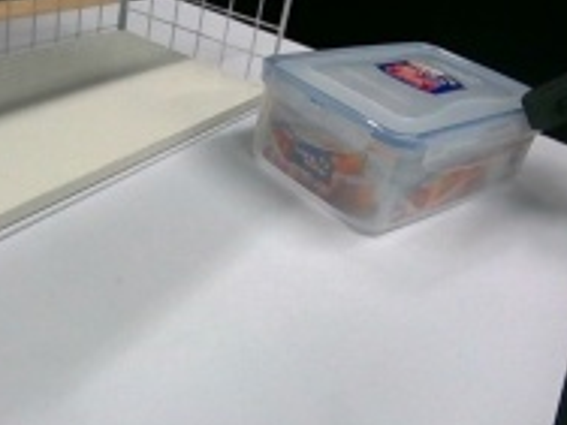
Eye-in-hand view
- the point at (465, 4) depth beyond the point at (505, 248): 65.9 centimetres
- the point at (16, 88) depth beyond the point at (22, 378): 16.9 centimetres
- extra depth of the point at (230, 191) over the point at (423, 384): 9.9 centimetres
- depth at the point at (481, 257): 39.8 centimetres
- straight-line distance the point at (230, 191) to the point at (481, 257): 15.2 centimetres
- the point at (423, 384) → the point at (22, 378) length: 16.6 centimetres
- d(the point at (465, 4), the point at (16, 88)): 85.2 centimetres
